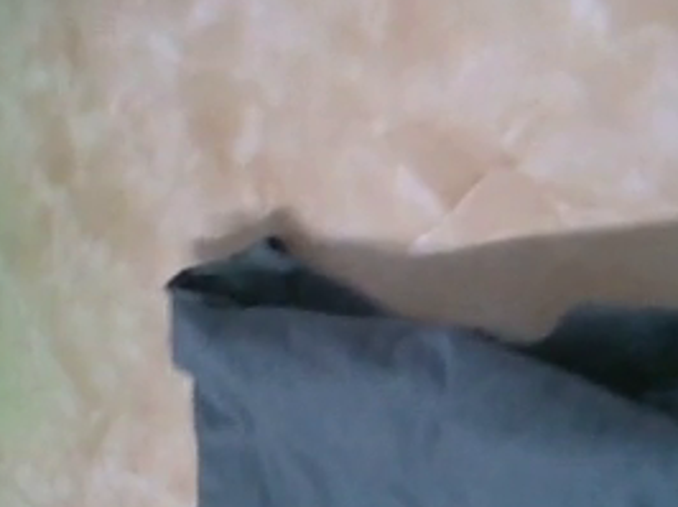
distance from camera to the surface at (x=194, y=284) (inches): 16
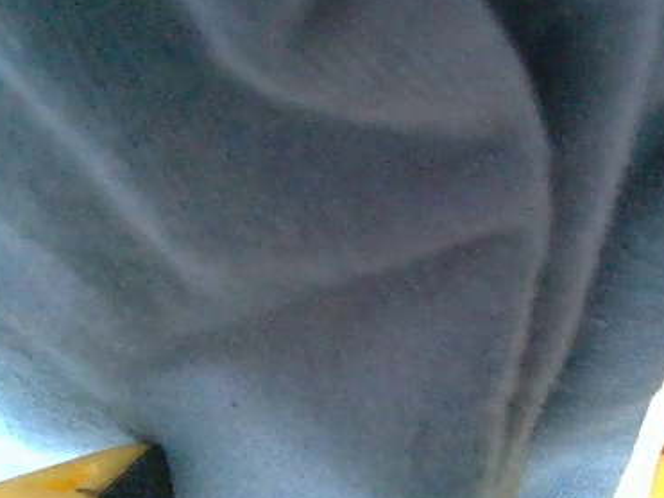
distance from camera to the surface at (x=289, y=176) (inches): 3
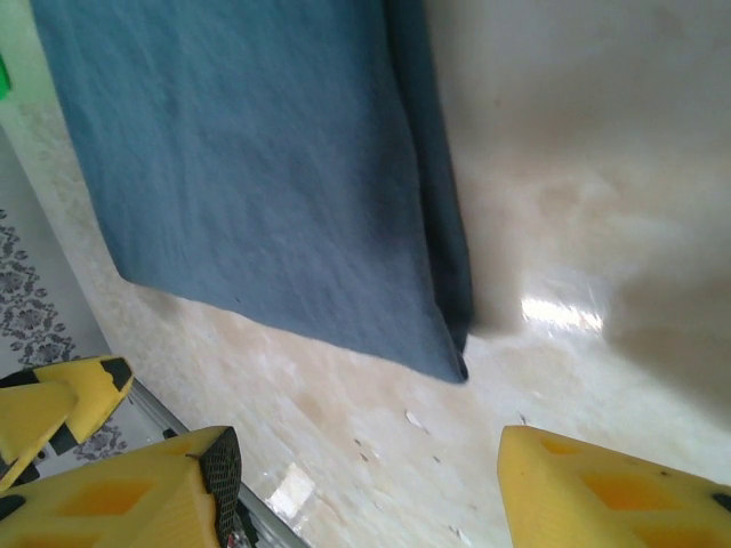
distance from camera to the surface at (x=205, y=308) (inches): 11
